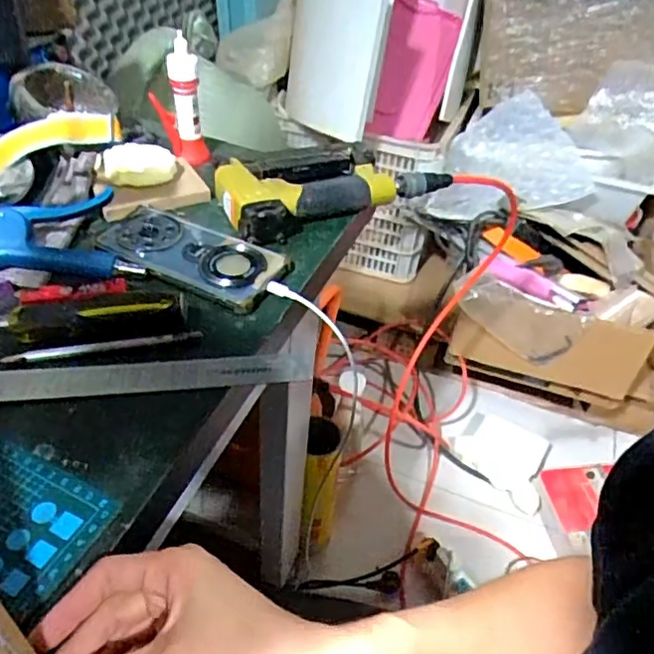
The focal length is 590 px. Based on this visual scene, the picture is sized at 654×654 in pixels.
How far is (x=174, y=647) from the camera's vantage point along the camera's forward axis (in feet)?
0.877

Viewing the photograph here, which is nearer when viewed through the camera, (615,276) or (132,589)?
(132,589)

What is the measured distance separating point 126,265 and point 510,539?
3.210 feet

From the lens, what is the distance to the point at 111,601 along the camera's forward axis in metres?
0.297

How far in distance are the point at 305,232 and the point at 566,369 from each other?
2.647 ft

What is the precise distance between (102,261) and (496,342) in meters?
0.863

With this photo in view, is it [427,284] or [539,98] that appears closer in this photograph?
[539,98]

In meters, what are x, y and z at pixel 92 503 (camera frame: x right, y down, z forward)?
(-0.139, 0.105, 0.343)

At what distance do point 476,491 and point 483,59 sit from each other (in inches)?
36.09

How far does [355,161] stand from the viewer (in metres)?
0.650

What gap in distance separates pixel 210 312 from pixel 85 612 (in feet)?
0.821

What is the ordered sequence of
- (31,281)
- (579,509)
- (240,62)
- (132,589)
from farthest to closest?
(240,62) > (579,509) > (31,281) > (132,589)

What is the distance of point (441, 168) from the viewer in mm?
1271

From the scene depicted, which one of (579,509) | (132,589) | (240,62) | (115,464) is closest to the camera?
(132,589)

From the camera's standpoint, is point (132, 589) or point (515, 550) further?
point (515, 550)

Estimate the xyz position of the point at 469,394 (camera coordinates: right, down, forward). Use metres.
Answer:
(0.348, 0.164, 1.438)

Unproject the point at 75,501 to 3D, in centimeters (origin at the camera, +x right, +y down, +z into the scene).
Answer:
(-14.9, 10.3, 34.3)

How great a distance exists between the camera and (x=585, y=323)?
112.6cm

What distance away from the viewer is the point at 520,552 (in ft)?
3.756

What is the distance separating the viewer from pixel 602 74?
1.213 m

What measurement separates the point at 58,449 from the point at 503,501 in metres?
1.045

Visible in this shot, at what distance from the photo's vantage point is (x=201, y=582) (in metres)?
0.292

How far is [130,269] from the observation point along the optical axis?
0.494 meters
